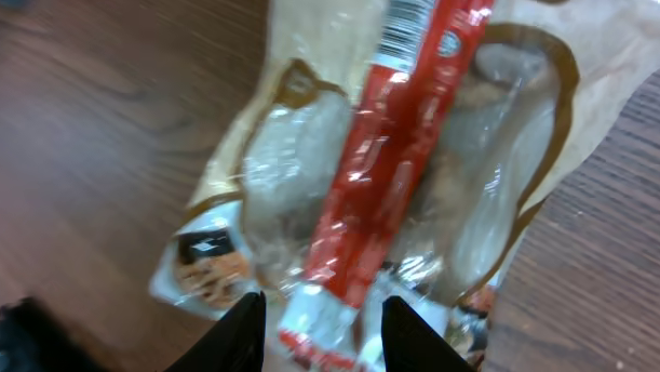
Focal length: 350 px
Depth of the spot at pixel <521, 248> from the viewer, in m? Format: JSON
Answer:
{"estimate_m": 0.142}
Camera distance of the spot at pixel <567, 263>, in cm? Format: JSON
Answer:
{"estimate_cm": 13.6}
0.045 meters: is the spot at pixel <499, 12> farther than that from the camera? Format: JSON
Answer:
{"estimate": true}
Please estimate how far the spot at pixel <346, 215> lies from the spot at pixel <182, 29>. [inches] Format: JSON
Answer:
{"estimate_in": 5.8}
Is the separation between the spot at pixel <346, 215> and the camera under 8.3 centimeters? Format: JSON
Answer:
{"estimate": false}
